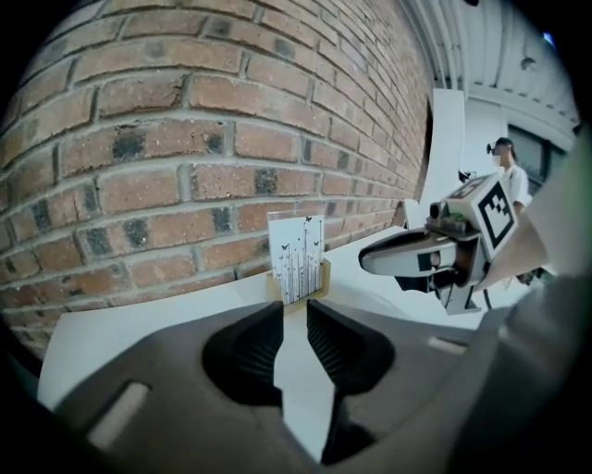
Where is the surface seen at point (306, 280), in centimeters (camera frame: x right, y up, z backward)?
(1.7, -7.1, -21.0)

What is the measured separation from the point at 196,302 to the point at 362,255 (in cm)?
25.2

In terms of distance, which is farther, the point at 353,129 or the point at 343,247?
the point at 343,247

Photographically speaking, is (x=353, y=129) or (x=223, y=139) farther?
(x=353, y=129)

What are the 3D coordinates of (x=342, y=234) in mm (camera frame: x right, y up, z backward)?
(147, 2, -423)

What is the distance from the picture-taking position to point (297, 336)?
160 millimetres

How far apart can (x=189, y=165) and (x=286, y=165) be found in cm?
14.7

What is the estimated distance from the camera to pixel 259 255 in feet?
0.863

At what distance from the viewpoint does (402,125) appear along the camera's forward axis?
43.1 centimetres

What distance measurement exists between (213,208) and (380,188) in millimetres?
554

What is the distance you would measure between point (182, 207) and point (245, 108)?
0.523 ft

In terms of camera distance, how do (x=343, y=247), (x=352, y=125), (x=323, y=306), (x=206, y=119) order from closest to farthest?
(x=323, y=306)
(x=206, y=119)
(x=352, y=125)
(x=343, y=247)

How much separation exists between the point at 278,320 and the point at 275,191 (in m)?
0.195

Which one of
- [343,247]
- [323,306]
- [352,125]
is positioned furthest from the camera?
[343,247]

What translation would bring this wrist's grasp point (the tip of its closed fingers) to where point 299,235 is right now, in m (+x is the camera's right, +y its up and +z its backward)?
(-0.003, 0.053, -0.077)

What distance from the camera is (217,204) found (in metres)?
0.182

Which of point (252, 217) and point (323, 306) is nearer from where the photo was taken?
point (323, 306)

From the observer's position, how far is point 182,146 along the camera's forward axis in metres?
0.125

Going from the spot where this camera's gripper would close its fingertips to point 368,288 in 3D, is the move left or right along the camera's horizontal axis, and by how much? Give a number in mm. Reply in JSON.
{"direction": "right", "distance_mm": 138}

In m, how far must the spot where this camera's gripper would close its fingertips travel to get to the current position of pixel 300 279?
0.093

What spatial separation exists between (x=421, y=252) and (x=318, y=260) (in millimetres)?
141

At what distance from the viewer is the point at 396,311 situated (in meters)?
0.198

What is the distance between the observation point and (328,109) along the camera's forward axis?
218 mm

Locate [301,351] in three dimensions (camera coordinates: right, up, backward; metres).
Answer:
(0.007, -0.142, -0.142)

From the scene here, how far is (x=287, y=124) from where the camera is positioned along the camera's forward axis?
0.624 feet

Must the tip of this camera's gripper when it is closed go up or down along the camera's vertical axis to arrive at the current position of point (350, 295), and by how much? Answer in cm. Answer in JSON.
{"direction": "down", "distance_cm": 5.7}

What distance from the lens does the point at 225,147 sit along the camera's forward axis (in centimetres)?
15.7
